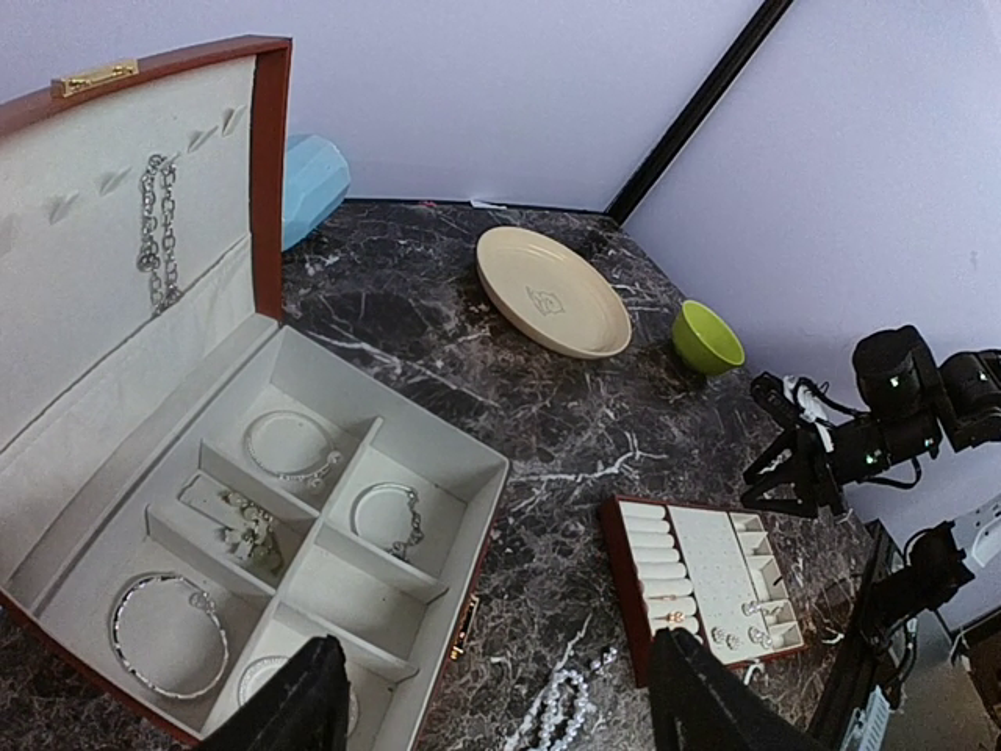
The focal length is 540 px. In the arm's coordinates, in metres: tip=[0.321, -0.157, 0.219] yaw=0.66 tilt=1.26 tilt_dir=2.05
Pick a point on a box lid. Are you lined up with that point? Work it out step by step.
Box lid: at (82, 332)
Spot straight below the gripper: (307, 741)
Gap right in the image: about -0.144 m
Gap up in the image: about 0.109 m
Image right, in the arm's axes = (cos(yaw), sin(yaw)) = (cos(0.66), sin(0.66)) = (0.790, 0.613)
Image up, in the arm's axes = (-sin(yaw), cos(yaw)) = (-0.613, 0.790)
Move = gap right * image right + gap up * image up = -0.144 * (0.790, 0.613) + 0.109 * (-0.613, 0.790) = (-0.181, -0.002) m
Target = tip + move = (0.321, -0.157) + (-0.181, -0.002) = (0.140, -0.159) m
Distance to move = sqrt((-0.181)^2 + (-0.002)^2) = 0.181 m
Lined up (within 0.02 m)? 0.181 >= 0.02, so no
